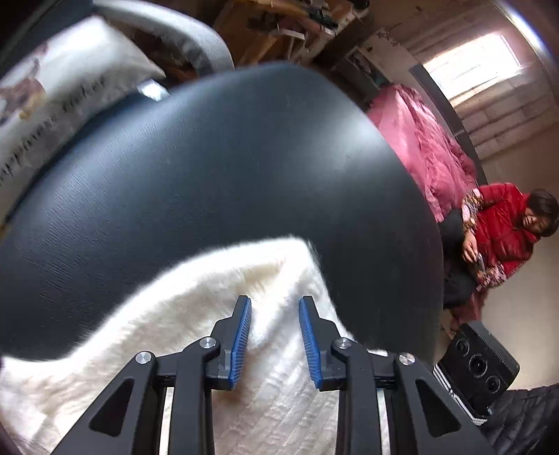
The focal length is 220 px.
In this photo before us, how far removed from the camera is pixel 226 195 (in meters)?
0.141

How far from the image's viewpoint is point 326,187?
19.6 centimetres

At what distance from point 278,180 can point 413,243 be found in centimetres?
24.1

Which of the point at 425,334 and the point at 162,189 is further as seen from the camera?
the point at 425,334

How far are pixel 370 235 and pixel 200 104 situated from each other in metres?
0.210

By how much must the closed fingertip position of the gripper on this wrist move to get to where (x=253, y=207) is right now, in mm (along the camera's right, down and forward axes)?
(-16, -60, 19)

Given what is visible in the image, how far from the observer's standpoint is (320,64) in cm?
162.5

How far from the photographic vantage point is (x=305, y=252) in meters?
0.156

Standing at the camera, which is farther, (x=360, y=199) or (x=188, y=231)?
(x=360, y=199)

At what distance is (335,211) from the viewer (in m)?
0.193

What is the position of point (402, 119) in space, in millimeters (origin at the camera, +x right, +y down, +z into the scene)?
(731, -713, 945)

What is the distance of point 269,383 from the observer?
0.112m

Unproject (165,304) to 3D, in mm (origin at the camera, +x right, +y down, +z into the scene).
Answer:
(-56, 31, 96)

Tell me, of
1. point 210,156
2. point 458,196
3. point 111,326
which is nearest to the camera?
point 111,326

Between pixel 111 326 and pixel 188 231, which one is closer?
pixel 111 326

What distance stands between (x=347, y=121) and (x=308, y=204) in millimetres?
197

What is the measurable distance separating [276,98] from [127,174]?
0.584 ft

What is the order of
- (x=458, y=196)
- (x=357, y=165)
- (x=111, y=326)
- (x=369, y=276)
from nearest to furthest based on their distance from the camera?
(x=111, y=326) → (x=369, y=276) → (x=357, y=165) → (x=458, y=196)

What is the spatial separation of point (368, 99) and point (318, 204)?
2357 millimetres

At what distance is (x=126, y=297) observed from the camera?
0.092 metres

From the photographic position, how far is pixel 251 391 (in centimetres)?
10.5

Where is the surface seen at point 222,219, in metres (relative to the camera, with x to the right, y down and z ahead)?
(-0.034, -0.015, 0.135)

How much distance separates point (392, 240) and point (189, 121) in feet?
0.831

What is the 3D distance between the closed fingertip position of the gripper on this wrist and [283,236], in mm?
46

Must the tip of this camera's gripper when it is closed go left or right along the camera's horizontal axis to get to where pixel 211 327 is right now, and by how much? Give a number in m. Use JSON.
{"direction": "left", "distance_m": 0.035}

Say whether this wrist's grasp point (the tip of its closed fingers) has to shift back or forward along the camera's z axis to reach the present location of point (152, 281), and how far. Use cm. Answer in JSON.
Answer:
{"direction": "back", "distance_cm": 2.8}

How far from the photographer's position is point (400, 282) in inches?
9.02
